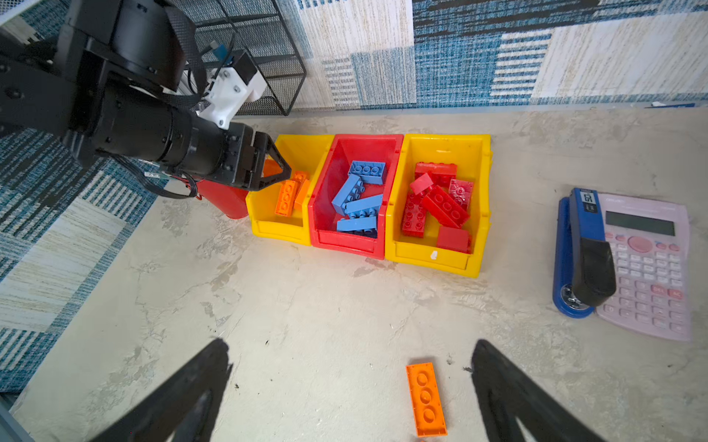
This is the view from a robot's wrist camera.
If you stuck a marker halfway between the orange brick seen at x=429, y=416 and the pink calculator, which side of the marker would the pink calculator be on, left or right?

right

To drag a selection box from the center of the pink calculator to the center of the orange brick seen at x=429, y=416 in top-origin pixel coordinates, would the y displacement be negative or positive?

positive

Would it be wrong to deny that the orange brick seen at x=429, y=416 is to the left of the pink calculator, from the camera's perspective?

yes

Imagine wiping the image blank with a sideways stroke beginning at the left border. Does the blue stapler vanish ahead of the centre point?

no

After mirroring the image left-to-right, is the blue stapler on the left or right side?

left

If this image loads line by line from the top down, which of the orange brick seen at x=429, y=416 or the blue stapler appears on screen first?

the blue stapler

